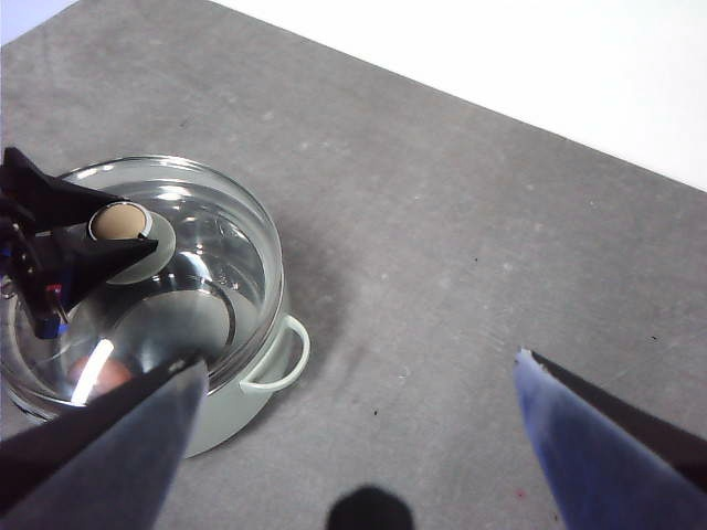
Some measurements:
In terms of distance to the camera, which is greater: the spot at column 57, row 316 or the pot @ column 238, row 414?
the pot @ column 238, row 414
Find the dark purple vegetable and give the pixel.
can't see any dark purple vegetable
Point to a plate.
can't see any plate
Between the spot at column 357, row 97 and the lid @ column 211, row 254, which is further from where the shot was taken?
the spot at column 357, row 97
